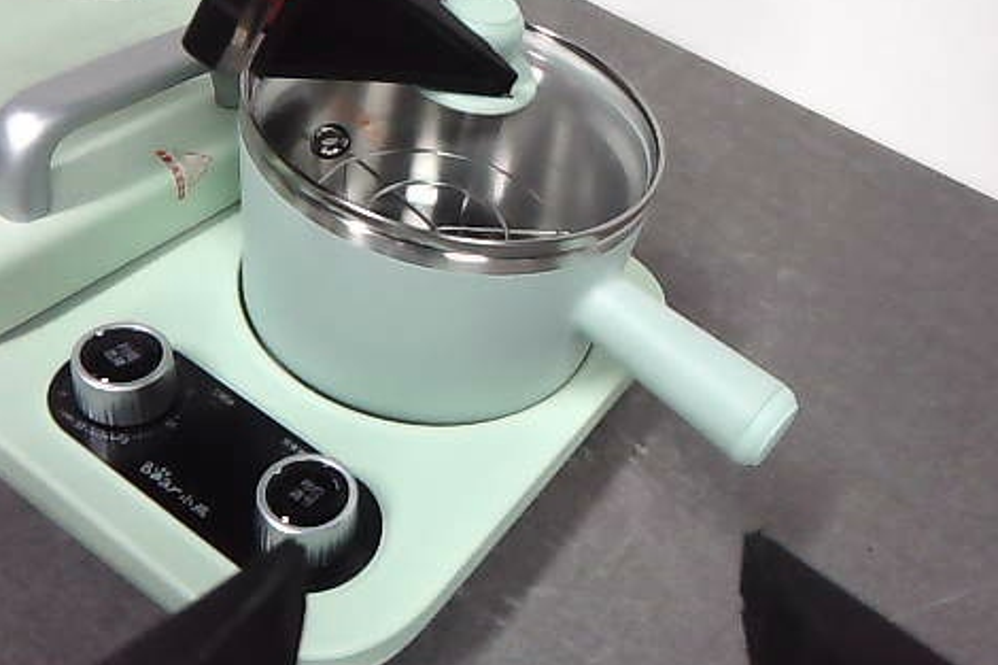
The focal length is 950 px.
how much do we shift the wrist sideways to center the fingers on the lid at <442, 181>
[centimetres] left: 3.3
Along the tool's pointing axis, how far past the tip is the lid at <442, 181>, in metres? 0.289
